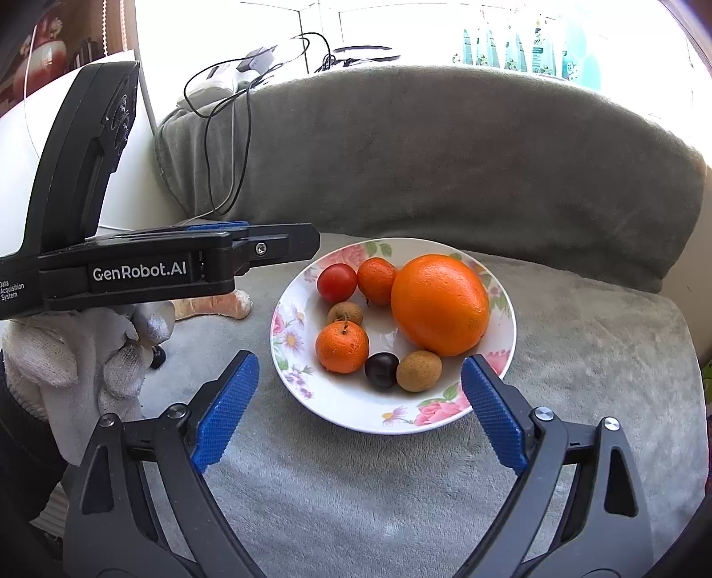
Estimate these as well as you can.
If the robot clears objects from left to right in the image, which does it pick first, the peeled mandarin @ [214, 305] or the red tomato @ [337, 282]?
The peeled mandarin.

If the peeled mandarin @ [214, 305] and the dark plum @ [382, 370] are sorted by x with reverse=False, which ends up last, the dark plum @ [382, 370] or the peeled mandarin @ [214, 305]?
The dark plum.

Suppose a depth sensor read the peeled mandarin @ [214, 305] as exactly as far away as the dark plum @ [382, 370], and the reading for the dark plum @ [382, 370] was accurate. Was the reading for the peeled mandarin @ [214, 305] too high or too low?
Too low.

